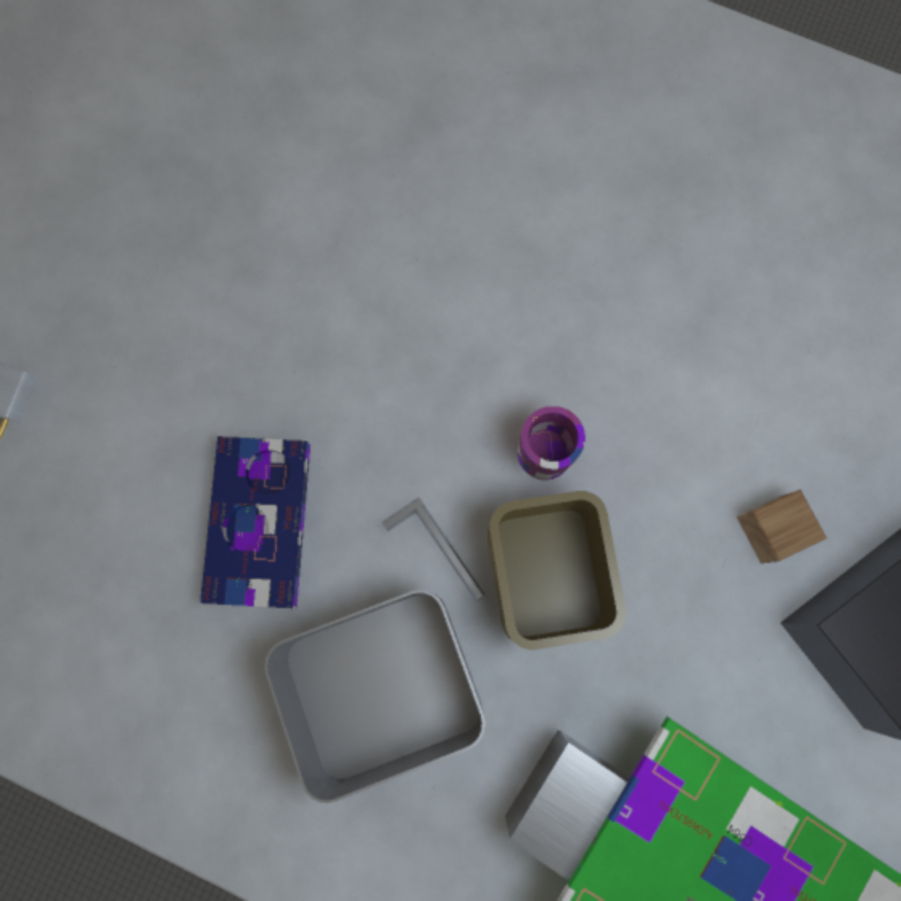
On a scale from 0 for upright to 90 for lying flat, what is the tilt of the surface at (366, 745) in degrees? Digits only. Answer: 90
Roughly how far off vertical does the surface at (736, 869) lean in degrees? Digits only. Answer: 73
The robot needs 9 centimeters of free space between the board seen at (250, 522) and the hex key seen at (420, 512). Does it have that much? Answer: No
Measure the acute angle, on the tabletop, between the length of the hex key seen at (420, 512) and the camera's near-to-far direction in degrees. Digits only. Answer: 29
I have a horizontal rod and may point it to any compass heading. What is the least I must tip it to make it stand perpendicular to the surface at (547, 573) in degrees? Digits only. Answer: 90
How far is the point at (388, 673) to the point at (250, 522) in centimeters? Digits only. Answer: 15
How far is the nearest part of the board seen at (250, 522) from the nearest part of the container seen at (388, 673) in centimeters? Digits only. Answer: 2
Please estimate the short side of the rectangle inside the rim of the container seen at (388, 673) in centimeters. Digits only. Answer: 10
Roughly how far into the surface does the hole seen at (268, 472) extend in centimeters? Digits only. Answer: 1
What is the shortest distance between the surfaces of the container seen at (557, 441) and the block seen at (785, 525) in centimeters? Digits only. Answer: 12
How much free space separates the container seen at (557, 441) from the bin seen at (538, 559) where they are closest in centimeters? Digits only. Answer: 2
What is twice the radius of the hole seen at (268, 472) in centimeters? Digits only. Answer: 3
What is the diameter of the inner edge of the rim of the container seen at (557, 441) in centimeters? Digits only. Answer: 3
